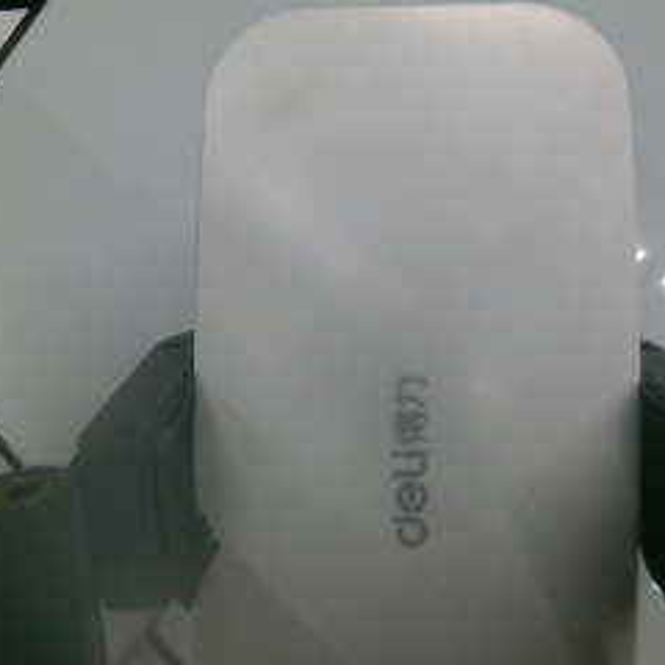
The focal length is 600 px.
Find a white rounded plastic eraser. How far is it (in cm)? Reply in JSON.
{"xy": [419, 344], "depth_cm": 7.3}
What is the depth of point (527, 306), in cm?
7.4
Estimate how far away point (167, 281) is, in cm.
14.6
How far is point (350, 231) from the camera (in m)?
0.075
